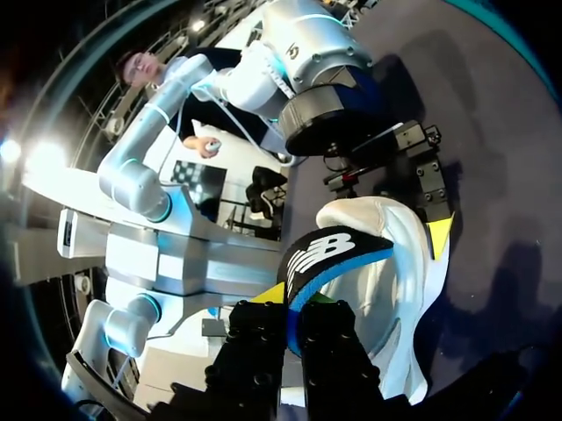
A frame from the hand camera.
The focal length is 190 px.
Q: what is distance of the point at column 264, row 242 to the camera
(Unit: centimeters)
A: 89.3
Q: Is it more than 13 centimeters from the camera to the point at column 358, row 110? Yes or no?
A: No
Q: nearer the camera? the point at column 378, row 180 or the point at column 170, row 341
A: point at column 378, row 180
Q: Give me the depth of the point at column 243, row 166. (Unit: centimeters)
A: 299.1
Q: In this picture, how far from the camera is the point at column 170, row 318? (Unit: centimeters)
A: 50.9
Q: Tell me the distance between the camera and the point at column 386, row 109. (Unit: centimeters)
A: 12.2
